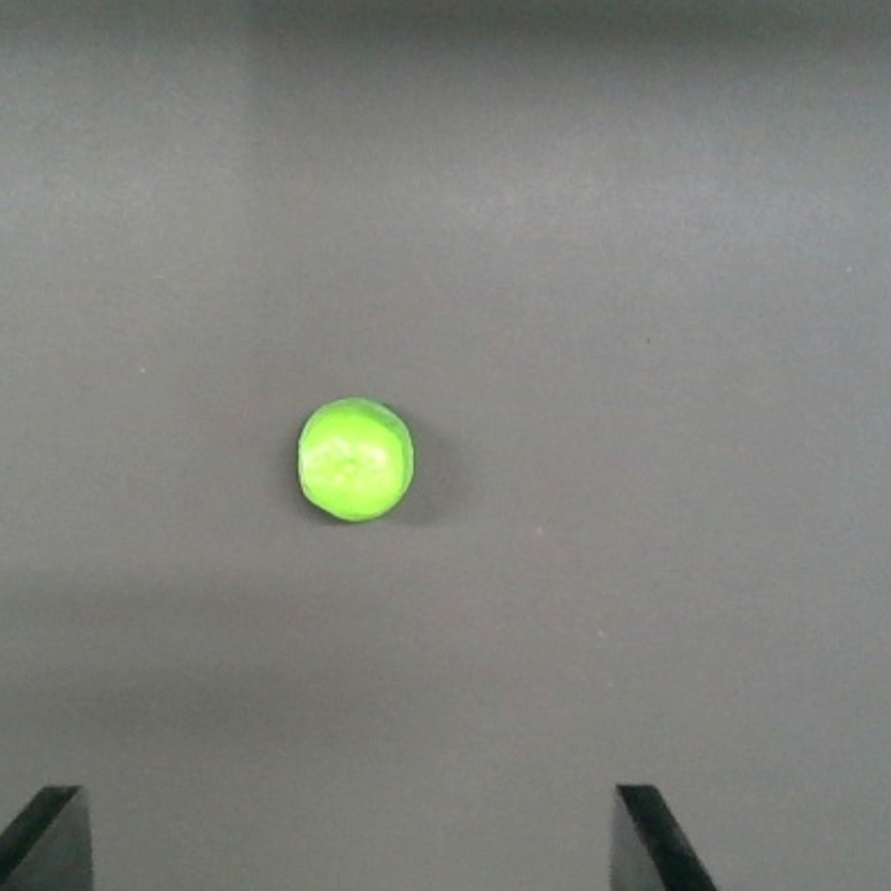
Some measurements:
The image puts the apple at a depth of 21 inches.
The apple is roughly 3 inches across.
